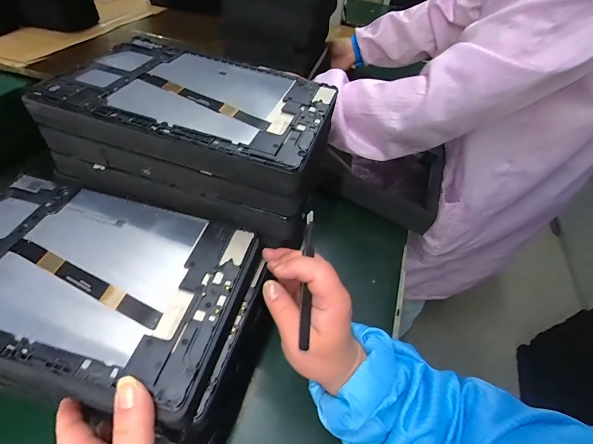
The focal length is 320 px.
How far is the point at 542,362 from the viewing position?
1108 millimetres

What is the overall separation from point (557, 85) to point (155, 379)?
488 mm

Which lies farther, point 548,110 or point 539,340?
point 539,340

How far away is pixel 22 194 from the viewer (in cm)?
29.3

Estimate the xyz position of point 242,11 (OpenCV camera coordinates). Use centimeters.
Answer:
(-9.0, -35.3, 53.6)

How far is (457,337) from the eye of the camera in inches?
49.89

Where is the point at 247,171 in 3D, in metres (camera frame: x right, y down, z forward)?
(-0.039, -0.040, 0.254)

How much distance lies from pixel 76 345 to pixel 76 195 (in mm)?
150

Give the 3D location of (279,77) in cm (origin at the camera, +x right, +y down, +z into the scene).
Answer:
(-1.8, -15.4, 34.0)

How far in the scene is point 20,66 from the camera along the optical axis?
0.760 meters

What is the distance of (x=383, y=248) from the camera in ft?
1.976

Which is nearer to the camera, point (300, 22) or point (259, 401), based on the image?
point (259, 401)

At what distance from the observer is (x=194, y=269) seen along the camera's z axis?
0.850 ft

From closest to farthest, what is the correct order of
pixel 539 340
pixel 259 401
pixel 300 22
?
1. pixel 259 401
2. pixel 300 22
3. pixel 539 340

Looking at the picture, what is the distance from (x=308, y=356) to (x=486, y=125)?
1.270 feet

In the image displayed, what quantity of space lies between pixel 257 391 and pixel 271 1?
0.564 meters

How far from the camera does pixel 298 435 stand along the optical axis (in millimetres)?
335

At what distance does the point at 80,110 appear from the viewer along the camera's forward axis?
0.858 feet

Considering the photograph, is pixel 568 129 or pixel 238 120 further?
pixel 568 129

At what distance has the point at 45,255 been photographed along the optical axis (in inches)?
10.17

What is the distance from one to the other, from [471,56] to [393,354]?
0.328 m

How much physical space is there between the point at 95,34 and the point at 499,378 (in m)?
1.804

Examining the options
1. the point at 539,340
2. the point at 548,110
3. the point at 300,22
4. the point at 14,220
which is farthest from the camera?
the point at 539,340
